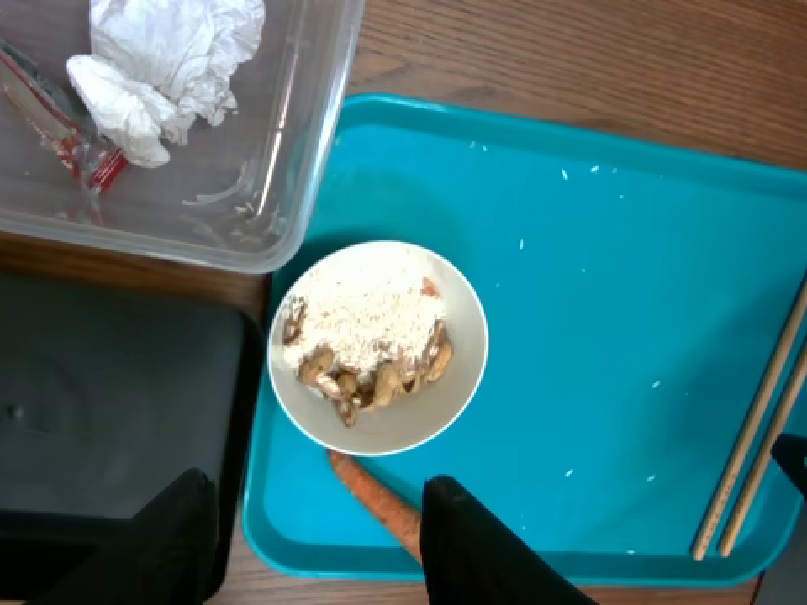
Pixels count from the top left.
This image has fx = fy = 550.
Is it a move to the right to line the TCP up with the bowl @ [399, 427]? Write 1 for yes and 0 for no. 1
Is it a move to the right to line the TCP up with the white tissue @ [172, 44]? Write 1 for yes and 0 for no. 0
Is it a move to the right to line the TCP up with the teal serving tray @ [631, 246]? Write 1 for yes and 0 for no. 1
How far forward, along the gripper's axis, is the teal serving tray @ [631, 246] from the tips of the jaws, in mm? Approximately 261 mm.
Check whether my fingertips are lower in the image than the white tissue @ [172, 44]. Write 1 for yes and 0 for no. 1.
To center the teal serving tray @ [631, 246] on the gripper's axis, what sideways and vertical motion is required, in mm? The gripper should go 199 mm right and 48 mm down.
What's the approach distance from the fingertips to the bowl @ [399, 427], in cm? About 18.1 cm along the axis.
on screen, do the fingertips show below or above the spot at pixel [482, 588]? In the picture, the fingertips are above the spot at pixel [482, 588].
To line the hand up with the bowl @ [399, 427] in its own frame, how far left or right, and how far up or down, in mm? To center the bowl @ [399, 427] on the tool axis, the gripper moves 44 mm right and 130 mm down.
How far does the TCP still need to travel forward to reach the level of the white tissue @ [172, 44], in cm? 20.7 cm ahead.
